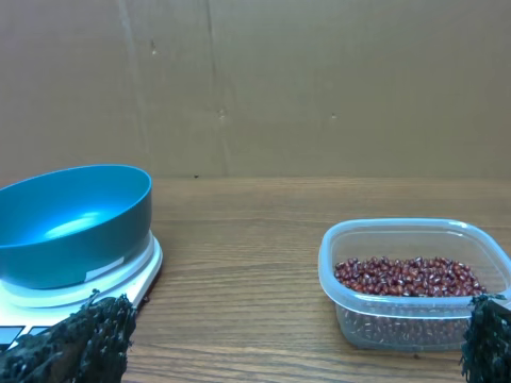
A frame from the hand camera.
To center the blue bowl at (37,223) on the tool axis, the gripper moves 11.8 inches to the left and 4.9 inches down.
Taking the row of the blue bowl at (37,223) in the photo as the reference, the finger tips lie below it.
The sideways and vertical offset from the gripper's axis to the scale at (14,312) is 10.5 inches to the left and 6.4 inches down.
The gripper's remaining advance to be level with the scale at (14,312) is 6.5 inches.
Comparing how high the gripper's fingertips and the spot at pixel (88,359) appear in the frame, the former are higher.
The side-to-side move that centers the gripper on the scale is 10.5 inches to the left.
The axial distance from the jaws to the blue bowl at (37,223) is 10.3 inches.
